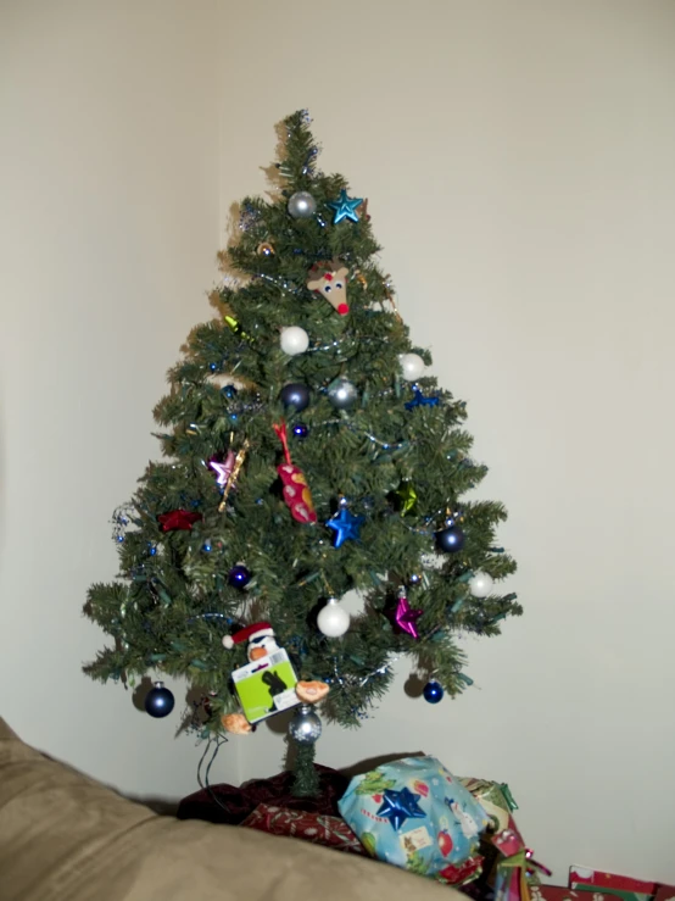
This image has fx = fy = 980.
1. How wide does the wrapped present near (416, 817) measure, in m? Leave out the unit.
0.26
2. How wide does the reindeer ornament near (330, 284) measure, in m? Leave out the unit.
0.07
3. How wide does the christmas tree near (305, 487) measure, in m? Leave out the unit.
0.65
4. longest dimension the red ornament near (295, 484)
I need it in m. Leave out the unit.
0.17
